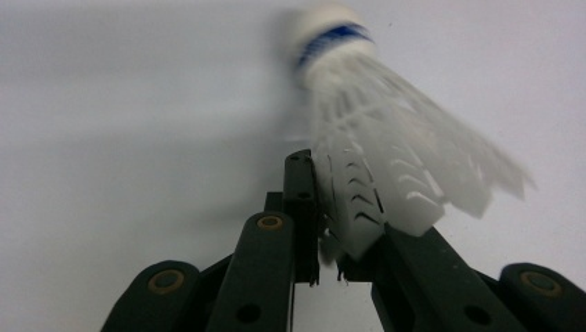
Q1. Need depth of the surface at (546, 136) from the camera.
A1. Approximately 12.6 cm.

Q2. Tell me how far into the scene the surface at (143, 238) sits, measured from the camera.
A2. Approximately 10.0 cm.

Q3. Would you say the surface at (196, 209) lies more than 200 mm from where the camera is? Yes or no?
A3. No.

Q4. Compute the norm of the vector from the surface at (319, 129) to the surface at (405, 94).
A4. Approximately 2.9 cm.

